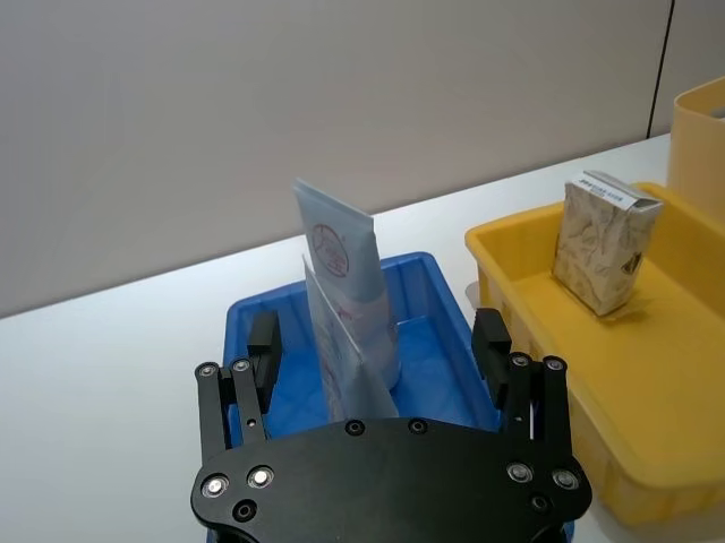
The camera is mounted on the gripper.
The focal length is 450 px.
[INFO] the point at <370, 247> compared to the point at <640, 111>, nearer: The point at <370, 247>
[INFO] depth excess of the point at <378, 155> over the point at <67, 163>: 9 cm
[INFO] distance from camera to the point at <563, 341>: 36 cm
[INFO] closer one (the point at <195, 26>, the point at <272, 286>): The point at <195, 26>
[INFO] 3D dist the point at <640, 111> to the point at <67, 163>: 69 cm
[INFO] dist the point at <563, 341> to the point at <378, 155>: 30 cm
